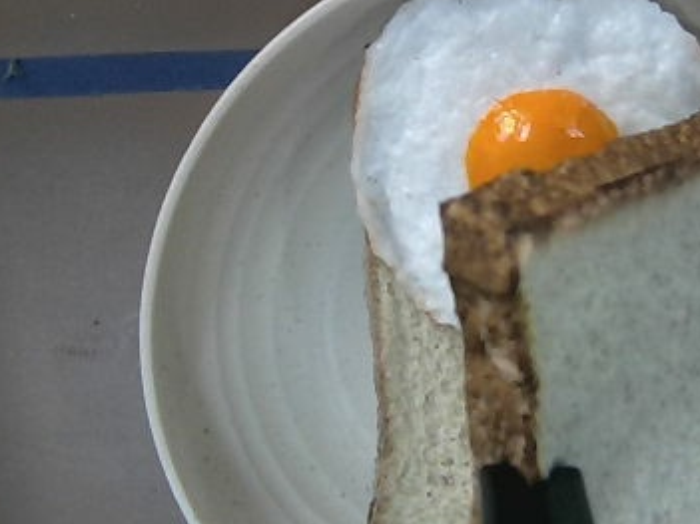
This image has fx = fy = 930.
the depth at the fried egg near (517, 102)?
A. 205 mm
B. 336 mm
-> A.
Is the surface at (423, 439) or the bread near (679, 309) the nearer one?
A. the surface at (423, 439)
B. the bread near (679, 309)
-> B.
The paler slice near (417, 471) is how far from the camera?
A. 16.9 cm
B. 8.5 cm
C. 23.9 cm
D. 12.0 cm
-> C.
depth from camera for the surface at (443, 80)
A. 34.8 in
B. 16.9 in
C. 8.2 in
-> C.
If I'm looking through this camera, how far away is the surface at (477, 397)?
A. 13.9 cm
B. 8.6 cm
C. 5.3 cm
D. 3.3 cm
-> A.
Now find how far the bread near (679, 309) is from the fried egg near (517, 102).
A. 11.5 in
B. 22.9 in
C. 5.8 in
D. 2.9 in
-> D.
